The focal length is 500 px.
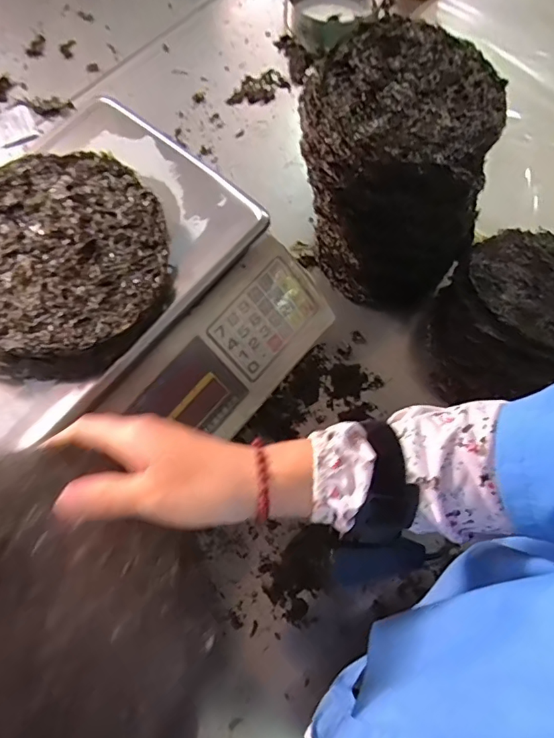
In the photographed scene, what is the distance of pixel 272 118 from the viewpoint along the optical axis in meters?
0.895

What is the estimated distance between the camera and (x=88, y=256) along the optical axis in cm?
43.2

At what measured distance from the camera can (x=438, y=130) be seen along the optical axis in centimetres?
50.3

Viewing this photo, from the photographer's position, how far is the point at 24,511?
302 millimetres

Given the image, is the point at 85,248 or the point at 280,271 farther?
the point at 280,271

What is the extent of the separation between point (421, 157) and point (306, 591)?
53.6 centimetres

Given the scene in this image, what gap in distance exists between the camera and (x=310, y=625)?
64.8cm

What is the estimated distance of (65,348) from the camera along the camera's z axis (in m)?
0.398

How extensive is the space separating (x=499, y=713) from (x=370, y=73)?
21.39 inches

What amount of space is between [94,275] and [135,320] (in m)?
0.056

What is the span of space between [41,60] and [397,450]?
1.009 meters

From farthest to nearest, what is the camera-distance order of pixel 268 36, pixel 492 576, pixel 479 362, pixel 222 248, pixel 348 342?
pixel 268 36 → pixel 348 342 → pixel 479 362 → pixel 222 248 → pixel 492 576

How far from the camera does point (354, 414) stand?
2.374ft

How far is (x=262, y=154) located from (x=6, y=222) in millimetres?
525

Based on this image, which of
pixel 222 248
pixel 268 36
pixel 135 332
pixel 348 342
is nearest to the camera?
pixel 135 332

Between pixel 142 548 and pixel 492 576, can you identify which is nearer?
pixel 142 548

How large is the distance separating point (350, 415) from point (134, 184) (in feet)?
1.407

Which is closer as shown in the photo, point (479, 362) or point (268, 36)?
point (479, 362)

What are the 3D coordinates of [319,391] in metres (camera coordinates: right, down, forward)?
(0.062, 0.033, 0.733)

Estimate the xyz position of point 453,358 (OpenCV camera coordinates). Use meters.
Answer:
(0.248, -0.014, 0.702)

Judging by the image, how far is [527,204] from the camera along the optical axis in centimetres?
96.1

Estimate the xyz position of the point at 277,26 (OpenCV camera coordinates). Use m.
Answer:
(0.002, -0.658, 0.961)

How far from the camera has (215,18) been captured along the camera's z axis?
982 mm
